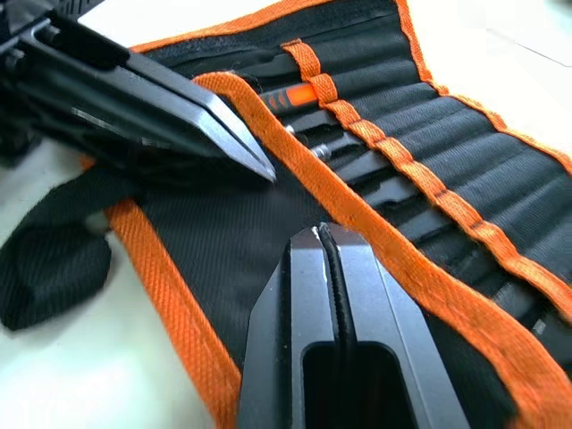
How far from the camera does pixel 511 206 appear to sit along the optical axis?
11.1 cm

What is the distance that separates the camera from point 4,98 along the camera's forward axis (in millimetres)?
96

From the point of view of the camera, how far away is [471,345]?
8.3 cm

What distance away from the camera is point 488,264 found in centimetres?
10.0

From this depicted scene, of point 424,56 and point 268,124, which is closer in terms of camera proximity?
point 268,124

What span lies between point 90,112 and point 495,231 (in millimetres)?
122

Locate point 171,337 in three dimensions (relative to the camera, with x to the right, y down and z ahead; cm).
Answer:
(-3.0, 3.3, 9.0)

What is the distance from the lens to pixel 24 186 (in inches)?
4.45

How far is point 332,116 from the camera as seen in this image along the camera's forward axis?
134mm

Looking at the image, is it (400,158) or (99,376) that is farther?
(400,158)

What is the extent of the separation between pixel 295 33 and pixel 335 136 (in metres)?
0.06

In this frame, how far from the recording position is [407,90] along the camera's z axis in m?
0.15

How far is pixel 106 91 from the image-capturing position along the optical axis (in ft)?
0.32

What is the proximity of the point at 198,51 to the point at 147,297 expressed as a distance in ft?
0.32

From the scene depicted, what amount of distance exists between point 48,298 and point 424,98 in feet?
0.50

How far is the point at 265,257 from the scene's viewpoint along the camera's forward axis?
10.5 centimetres

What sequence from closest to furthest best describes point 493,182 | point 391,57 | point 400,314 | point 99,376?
1. point 400,314
2. point 99,376
3. point 493,182
4. point 391,57

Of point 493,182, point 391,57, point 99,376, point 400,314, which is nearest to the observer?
point 400,314

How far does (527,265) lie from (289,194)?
7.4 cm

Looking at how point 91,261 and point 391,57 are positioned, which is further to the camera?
point 391,57

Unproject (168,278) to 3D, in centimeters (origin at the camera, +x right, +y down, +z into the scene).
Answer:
(-3.3, 1.9, 9.8)

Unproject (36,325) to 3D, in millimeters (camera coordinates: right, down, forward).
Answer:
(-68, 31, 93)

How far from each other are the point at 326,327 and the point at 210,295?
46 mm
